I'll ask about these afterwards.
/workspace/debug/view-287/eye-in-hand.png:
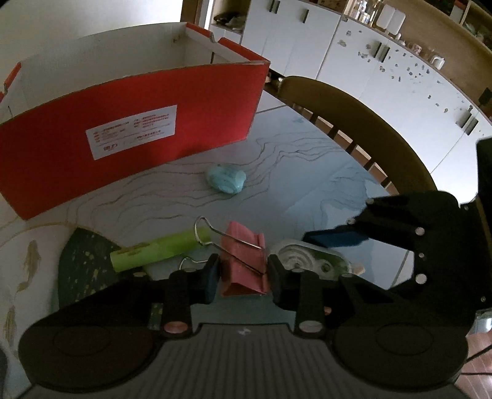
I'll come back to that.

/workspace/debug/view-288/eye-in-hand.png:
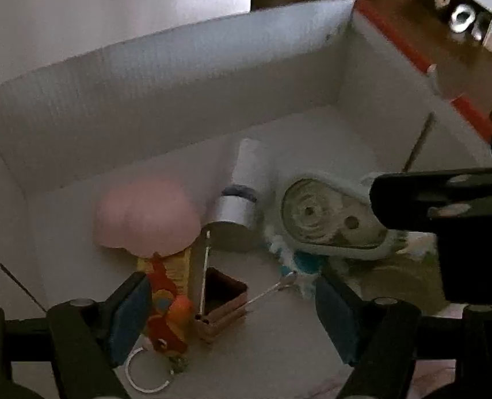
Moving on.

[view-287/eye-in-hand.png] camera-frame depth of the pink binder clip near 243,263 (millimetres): 150
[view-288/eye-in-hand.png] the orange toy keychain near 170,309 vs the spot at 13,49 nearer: orange toy keychain near 170,309
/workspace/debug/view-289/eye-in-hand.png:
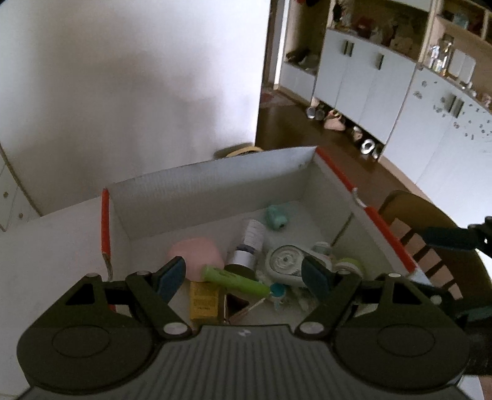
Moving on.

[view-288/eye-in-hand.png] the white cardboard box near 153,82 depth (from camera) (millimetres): 275
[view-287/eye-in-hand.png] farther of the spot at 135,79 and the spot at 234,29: spot at 234,29
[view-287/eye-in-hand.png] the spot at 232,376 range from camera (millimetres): 40
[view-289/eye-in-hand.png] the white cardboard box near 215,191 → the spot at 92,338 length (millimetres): 256
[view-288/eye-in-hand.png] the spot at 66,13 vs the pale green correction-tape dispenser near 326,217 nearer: pale green correction-tape dispenser near 326,217
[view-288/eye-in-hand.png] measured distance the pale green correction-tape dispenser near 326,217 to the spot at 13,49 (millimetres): 991
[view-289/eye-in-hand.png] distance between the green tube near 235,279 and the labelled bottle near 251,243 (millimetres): 55
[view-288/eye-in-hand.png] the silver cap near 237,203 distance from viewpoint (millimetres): 267
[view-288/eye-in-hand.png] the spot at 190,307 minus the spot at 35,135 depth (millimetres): -37
